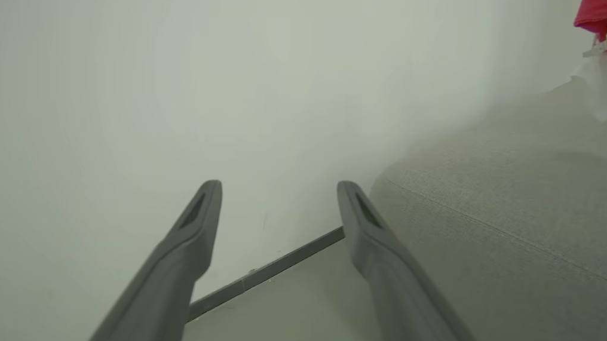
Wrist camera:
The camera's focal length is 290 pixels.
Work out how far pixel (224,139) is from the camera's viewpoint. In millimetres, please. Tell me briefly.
Pixel (224,139) sits about 627 mm away.
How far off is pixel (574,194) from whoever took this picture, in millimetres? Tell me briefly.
Roughly 405 mm.
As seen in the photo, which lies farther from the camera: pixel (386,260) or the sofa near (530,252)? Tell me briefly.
The sofa near (530,252) sits farther back.
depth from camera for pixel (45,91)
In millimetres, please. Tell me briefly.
It's 438 mm away.
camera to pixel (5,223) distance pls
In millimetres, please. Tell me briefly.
It's about 456 mm away.
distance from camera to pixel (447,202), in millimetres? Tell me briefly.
Its depth is about 474 mm.
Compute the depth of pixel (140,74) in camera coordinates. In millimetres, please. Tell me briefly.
The depth is 502 mm.
